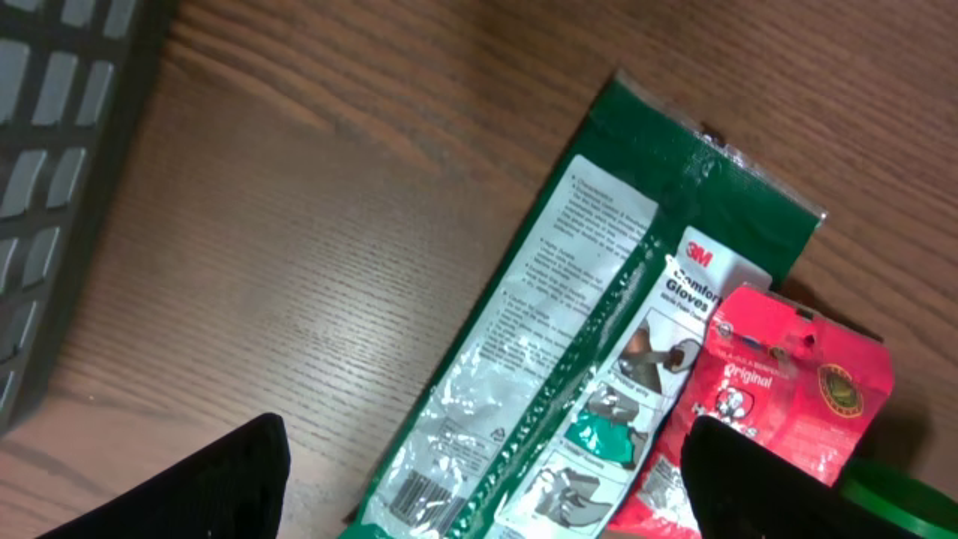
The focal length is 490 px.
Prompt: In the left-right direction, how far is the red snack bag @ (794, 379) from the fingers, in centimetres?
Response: I'd say 16.2cm to the right.

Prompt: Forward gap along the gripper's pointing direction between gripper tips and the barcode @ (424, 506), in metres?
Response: Close to 0.120m.

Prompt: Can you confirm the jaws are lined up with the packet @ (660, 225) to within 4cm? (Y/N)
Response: N

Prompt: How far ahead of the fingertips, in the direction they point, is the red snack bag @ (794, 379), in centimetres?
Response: The red snack bag @ (794, 379) is 12.9cm ahead.

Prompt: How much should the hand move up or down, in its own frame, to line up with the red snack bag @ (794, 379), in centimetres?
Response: It's 8.9cm down.

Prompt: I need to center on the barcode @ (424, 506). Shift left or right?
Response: Left.

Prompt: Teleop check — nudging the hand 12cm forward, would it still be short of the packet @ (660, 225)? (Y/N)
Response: Y

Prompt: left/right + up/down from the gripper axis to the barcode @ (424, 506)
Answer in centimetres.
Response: Move 3.3cm to the left and 17.3cm down.

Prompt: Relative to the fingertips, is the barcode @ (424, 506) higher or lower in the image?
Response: In the image, the barcode @ (424, 506) appears lower than the fingertips.

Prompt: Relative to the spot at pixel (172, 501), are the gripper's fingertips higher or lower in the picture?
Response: The gripper's fingertips are higher in the picture.

